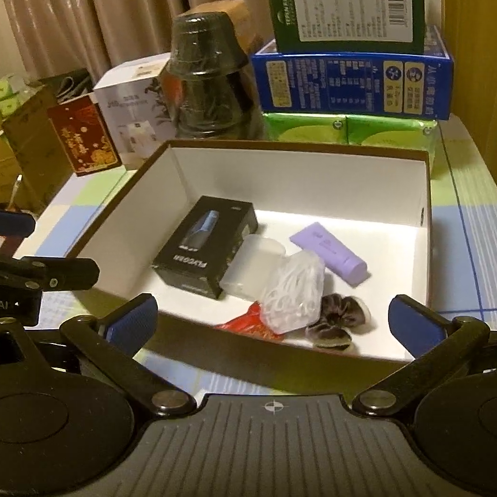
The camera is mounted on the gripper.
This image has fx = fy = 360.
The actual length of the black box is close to five inches.
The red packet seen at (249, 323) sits fourteen inches from the camera.
